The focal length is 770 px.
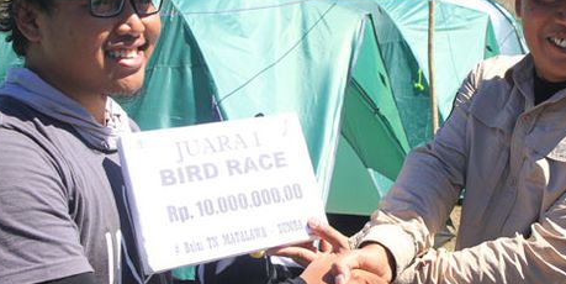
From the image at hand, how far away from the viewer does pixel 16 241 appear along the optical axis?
3.88 feet

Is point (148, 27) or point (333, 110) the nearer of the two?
point (148, 27)

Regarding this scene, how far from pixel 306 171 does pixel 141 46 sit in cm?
44

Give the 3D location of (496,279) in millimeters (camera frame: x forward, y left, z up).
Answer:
(1674, -467, -301)

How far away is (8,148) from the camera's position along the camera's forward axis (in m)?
1.24

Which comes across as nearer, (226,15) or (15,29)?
(15,29)

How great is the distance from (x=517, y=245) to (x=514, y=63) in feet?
1.73

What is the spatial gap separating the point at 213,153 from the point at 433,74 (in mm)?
4604

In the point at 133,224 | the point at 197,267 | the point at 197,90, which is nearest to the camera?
the point at 133,224

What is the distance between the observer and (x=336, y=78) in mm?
5060

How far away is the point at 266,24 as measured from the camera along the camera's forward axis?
5.03 metres

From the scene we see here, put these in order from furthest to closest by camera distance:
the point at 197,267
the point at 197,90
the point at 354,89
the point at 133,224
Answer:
the point at 354,89, the point at 197,90, the point at 197,267, the point at 133,224

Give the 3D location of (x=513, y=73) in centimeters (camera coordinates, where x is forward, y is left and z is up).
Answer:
(191, -58, 17)

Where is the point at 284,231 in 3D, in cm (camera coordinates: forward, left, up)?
(161, 0, -19)

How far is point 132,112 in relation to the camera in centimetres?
449

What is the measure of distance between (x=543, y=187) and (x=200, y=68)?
119 inches

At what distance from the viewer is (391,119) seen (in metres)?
6.10

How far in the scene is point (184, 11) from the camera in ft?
15.2

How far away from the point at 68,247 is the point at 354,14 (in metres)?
4.46

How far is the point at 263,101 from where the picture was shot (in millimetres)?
4749

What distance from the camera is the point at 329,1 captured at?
18.3 feet

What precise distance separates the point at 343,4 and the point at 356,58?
0.53 m

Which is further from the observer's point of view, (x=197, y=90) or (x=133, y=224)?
(x=197, y=90)
